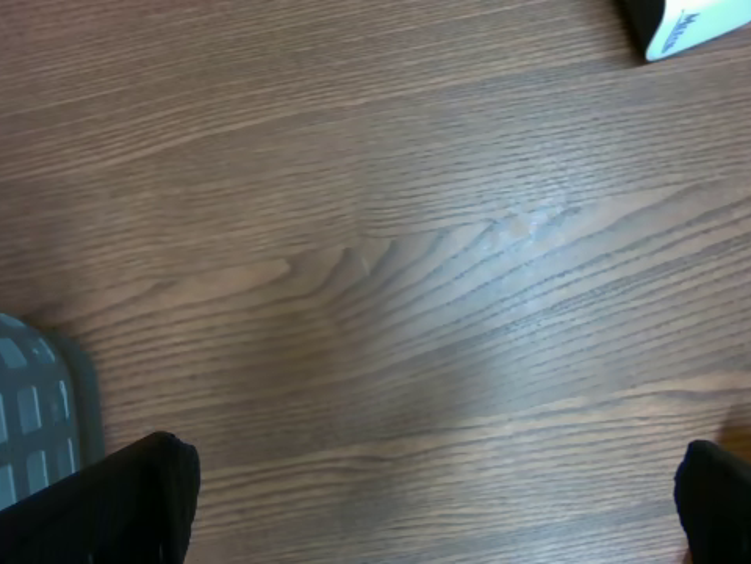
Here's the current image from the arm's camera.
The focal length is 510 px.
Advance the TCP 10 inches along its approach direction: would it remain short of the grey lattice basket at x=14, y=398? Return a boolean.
False
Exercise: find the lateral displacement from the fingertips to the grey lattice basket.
7.6 inches left
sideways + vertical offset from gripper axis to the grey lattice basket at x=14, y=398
7.6 inches left, then 3.1 inches down
